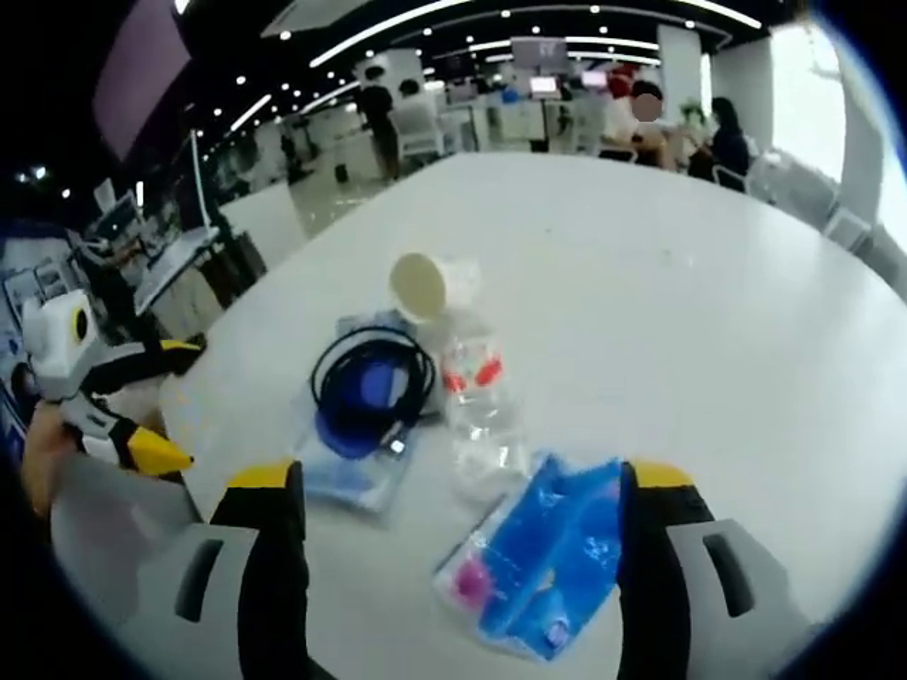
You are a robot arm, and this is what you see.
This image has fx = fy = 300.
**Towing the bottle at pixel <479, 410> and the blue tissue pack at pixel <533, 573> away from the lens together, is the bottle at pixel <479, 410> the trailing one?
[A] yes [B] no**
[B]

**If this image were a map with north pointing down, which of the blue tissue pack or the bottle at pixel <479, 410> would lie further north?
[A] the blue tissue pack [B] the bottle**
[A]

